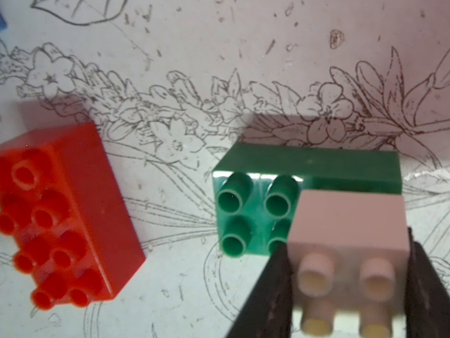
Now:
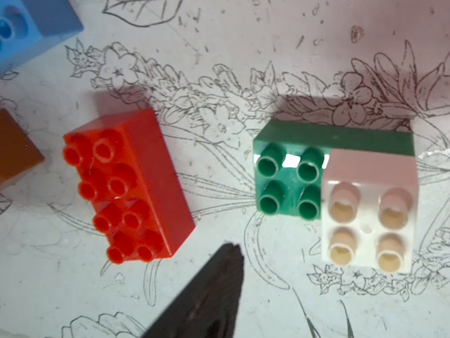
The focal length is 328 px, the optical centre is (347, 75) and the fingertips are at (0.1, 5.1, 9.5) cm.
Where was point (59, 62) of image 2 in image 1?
out of view
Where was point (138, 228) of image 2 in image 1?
[70, 267]
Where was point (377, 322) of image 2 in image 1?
out of view
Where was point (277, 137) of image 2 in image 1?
[241, 165]
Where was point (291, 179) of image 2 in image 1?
[259, 214]
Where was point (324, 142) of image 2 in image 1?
[297, 168]
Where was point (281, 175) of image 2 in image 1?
[247, 209]
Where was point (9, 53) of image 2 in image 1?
out of view
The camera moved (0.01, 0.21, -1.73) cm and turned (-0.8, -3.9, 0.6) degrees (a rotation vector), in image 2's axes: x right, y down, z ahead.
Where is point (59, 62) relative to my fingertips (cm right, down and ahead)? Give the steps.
Match in image 1: out of view, so can't triangulate
Estimated depth ≈ 15.7 cm
Right of the camera = (x - centre x) · depth / focal length = (59 - 347) · 15.7 / 328 = -13.8 cm
Down from the camera = (y - centre y) · depth / focal length = (62 - 75) · 15.7 / 328 = -0.6 cm
From the fingertips = (right, down, depth) - fingertips = (-13.8, -0.6, 15.7) - (0.1, 5.1, 9.5) = (-13.9, -5.7, 6.2) cm
Between the fingers? no
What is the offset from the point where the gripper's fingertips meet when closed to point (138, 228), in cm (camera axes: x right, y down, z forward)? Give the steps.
Match in image 1: (70, 267)
Lens distortion: small
With the camera's turn undone = (70, 267) rotated by (0.8, 3.9, -0.6) degrees = (110, 254)
Parallax in x = 110 - 138 = -28 px
Pixels from centre = 110 - 347 = -237 px
Depth = (focal length · move right - pixels from centre · move ahead) / parallax = (328 · 0.01 - (-237) · (-1.73)) / (-28) = (3.28 - 410.01) / (-28) = -406.73 / (-28) = 14.5 cm
Right of the camera ≈ -9.3 cm
Down from the camera ≈ 6.3 cm
From the fingertips = (right, down, depth) - fingertips = (-9.3, 6.3, 14.5) - (0.1, 5.1, 9.5) = (-9.4, 1.2, 5.0) cm
Between the fingers? no
